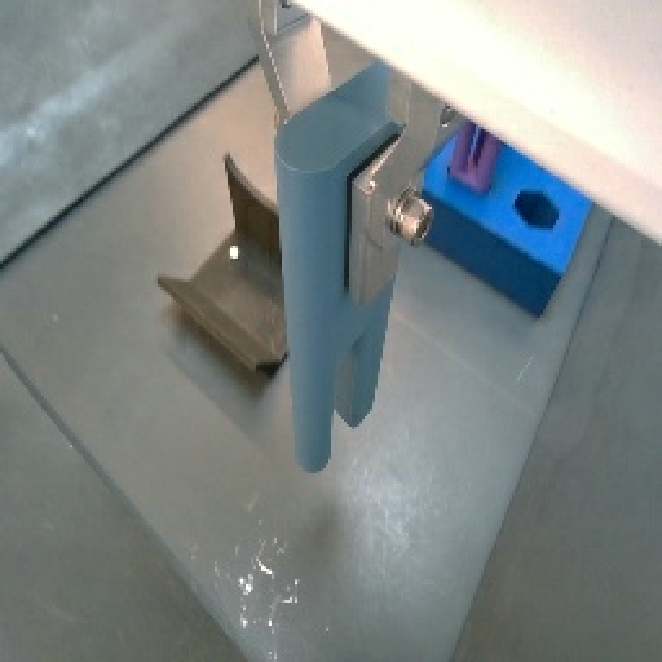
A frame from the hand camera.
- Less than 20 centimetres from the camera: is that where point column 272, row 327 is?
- No.
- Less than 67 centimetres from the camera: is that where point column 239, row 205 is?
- Yes.
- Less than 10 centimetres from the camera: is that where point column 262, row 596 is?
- No.
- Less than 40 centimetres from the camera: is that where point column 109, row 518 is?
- Yes.
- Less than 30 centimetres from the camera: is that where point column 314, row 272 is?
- Yes.
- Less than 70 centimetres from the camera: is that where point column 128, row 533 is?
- Yes.
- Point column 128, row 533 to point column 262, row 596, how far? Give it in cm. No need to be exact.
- 10 centimetres or so.
